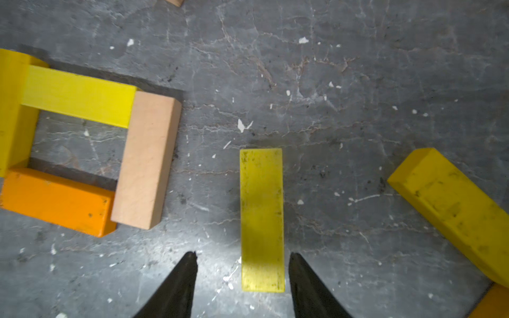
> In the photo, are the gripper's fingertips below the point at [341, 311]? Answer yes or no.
no
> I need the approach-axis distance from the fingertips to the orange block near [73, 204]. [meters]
0.039 m
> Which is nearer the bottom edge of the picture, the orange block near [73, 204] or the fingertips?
the fingertips
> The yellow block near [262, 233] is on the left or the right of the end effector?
right
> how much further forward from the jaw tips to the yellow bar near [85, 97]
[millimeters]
73 mm
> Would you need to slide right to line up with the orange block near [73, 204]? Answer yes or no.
no
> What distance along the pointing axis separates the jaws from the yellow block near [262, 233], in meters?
0.024 m
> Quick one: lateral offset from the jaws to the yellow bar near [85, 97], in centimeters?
11.9 cm left
